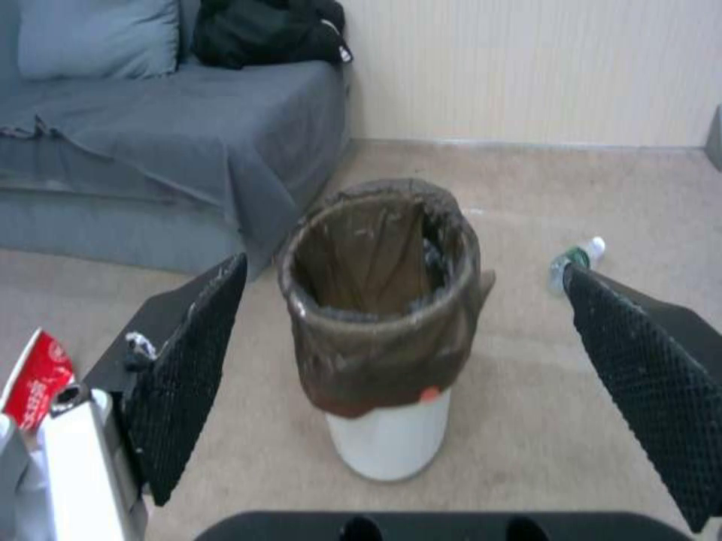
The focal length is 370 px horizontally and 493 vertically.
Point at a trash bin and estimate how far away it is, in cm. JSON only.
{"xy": [383, 330], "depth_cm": 39.0}
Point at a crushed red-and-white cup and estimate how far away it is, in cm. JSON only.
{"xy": [37, 379], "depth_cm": 68.7}
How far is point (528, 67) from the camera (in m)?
1.196
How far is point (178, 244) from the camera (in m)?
0.912
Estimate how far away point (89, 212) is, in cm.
95.6
